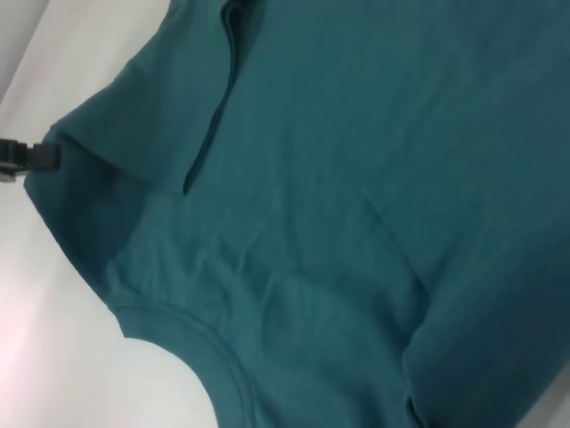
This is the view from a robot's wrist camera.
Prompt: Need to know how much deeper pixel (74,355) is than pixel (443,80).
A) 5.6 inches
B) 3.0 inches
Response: A

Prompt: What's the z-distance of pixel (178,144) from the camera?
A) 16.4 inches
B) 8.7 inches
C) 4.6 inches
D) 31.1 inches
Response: A

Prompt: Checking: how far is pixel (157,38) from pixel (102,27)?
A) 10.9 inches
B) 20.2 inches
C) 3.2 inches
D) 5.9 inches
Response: D

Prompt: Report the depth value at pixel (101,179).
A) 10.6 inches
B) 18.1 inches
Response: B

